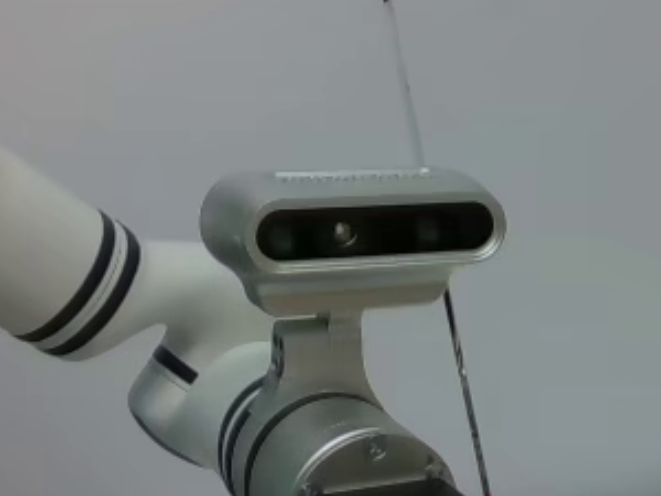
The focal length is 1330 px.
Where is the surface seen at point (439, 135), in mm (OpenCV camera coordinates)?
(67, -69, 821)

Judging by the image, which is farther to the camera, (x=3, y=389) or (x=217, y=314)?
(x=3, y=389)

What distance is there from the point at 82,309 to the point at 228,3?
336mm

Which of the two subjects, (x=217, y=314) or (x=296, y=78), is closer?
(x=217, y=314)

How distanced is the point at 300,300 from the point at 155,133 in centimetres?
43.1

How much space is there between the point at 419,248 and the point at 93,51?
45.4 centimetres

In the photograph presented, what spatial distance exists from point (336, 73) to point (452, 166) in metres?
0.090

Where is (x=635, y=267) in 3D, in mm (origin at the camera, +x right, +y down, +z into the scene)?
(192, 12, 827)

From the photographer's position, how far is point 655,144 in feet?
2.685

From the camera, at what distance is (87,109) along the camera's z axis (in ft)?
2.688

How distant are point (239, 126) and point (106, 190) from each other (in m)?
0.087

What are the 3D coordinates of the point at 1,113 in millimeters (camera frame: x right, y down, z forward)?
(-191, -78, 818)

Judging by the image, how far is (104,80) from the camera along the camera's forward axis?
818mm

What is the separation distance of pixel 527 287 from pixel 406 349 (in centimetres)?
8.6

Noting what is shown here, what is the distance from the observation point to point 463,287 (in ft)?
2.727

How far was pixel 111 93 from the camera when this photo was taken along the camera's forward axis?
0.819 meters

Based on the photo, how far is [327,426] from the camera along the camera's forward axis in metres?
0.415

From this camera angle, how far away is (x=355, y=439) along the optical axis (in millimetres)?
404

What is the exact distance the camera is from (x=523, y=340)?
2.734ft

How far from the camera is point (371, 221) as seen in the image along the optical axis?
40.3 cm
